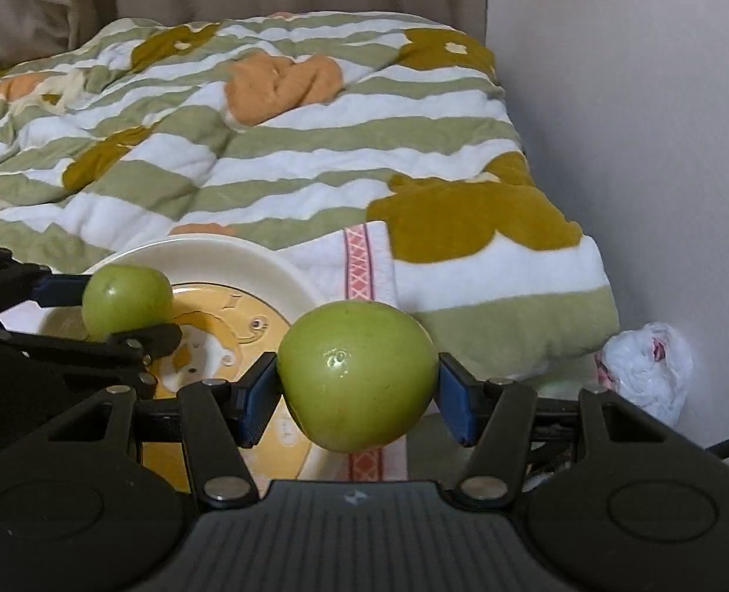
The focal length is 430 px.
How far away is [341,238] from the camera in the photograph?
31.6 centimetres

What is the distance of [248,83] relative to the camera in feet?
2.255

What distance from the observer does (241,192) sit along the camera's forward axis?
59.6 centimetres

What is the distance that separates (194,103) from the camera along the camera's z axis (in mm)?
641

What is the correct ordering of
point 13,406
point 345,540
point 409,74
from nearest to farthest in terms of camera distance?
1. point 345,540
2. point 13,406
3. point 409,74

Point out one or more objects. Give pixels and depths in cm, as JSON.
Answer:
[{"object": "wall", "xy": [671, 101], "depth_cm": 44.5}, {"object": "plate", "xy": [252, 260], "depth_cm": 25.2}, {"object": "crumpled white bag", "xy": [651, 366], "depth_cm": 50.9}]

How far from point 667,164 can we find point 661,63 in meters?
0.144

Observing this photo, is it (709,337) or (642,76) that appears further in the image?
(642,76)

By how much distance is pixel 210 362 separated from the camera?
241mm

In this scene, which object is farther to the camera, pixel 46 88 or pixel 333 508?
pixel 46 88

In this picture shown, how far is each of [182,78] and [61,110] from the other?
0.313 m

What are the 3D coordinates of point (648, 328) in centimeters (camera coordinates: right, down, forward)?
(41.0, 5.5, 54.0)

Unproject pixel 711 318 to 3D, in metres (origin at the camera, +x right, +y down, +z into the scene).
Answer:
(0.448, 0.041, 0.438)

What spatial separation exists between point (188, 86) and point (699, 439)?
1.058 m

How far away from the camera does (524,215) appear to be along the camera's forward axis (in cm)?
41.5

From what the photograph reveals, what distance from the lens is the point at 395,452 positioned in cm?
21.0

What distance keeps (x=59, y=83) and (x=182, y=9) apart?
18.77 inches

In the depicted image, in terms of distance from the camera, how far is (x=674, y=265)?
508 millimetres
